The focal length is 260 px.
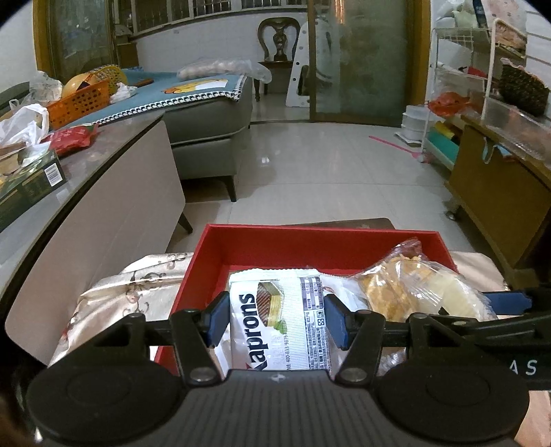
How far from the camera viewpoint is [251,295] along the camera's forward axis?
14.3cm

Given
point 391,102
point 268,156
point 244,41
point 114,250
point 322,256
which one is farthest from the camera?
point 244,41

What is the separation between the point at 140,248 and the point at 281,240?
0.337m

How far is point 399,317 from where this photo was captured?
0.649 feet

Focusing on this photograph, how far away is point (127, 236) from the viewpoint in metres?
0.423

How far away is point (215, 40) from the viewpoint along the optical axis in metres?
2.106

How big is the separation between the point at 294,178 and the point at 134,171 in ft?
2.307

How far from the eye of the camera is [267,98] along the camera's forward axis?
7.449 feet

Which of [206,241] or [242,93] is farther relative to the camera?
[242,93]

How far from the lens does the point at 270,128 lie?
1526mm

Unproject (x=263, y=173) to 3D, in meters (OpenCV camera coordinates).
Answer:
(-0.058, -0.278, 1.071)

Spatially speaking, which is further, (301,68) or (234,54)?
(234,54)

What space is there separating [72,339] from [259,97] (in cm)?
246.7

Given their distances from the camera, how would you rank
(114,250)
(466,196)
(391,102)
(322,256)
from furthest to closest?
(391,102)
(466,196)
(114,250)
(322,256)

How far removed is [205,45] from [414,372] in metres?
3.120

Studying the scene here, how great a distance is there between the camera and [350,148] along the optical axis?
49.86 inches

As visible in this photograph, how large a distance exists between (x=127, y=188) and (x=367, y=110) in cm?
166.4

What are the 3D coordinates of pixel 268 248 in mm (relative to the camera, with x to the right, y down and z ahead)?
(-11, 11, 303)

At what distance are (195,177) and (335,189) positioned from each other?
1.708ft

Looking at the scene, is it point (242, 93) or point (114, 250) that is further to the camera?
point (242, 93)

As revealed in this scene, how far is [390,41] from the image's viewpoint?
119.2 centimetres

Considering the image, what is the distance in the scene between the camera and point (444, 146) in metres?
0.890

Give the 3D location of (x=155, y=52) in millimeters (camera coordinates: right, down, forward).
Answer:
(-1421, -2174, 2138)
